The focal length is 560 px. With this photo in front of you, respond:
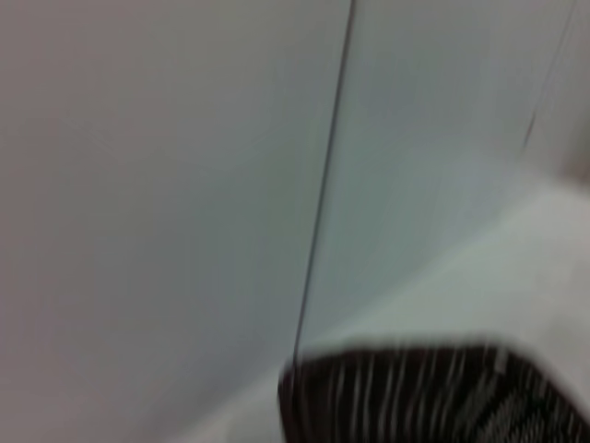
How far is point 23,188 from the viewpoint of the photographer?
24.6 centimetres

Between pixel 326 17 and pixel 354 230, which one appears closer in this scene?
pixel 326 17

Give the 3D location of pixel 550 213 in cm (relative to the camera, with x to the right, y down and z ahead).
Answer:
(40.8, -1.6, 88.4)

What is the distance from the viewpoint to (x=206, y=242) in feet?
1.153

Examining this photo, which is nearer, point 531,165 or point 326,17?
point 326,17

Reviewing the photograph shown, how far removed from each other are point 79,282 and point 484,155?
1.659 feet

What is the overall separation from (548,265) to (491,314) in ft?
0.540

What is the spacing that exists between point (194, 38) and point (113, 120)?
0.057 meters

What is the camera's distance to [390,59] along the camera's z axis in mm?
410

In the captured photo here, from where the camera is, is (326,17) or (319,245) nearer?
(326,17)

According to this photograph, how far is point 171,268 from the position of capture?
1.110 ft

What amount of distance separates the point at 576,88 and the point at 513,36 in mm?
313

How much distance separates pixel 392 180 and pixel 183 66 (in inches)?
10.76

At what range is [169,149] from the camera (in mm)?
297

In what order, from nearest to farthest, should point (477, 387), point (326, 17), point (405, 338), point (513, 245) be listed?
1. point (326, 17)
2. point (477, 387)
3. point (405, 338)
4. point (513, 245)

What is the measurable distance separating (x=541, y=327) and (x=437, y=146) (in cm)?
25.8

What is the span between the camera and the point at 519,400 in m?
0.444

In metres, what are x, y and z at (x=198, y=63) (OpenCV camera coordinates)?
(-0.046, -0.081, 0.286)

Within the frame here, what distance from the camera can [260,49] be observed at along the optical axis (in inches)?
12.31

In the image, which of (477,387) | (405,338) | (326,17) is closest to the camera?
(326,17)

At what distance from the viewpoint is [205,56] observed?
11.29 inches

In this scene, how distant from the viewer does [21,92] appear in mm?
226

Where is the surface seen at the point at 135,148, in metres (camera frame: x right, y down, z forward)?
(-0.076, -0.038, 0.280)
